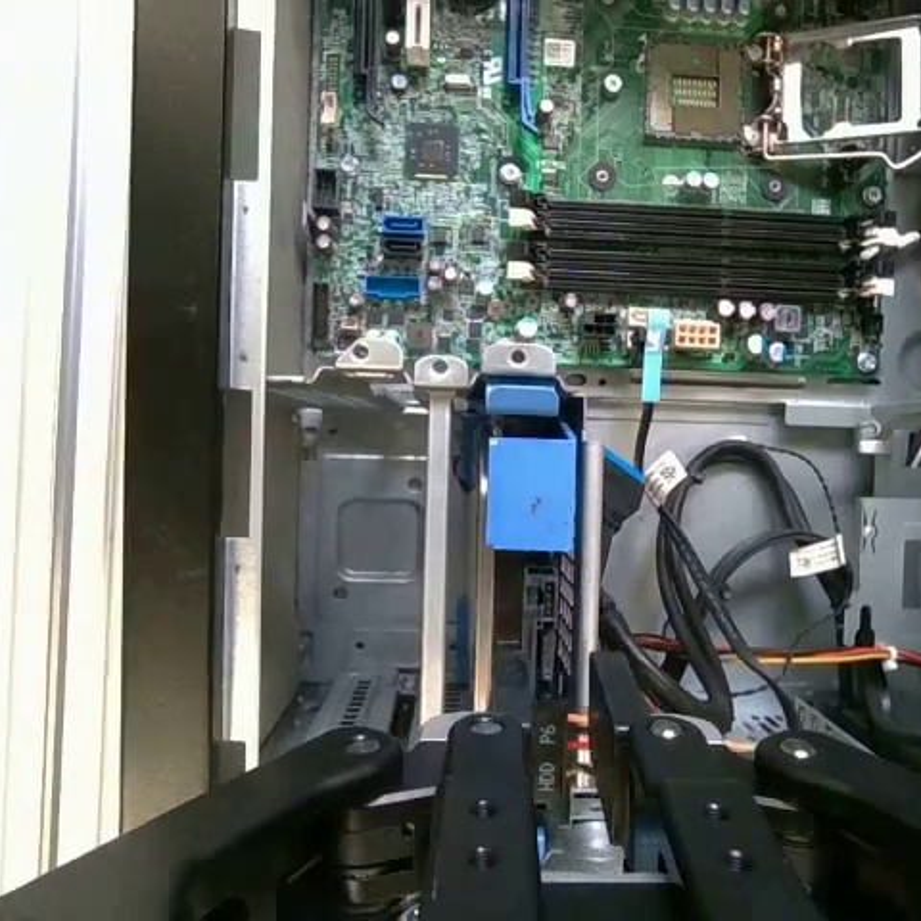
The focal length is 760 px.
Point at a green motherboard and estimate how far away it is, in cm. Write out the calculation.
Position in the image: (593, 116)
Endpoints: (314, 171), (885, 189)
Apparent size = sqrt((885 - 314)**2 + (189 - 171)**2) = 571 px
Actual size ~ 24.6 cm
Distance = focal length * actual size / apparent size = 760 * 24.6 / 571 = 32.7 cm
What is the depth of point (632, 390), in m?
0.338
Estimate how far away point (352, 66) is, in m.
0.316
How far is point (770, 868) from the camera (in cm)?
7.7
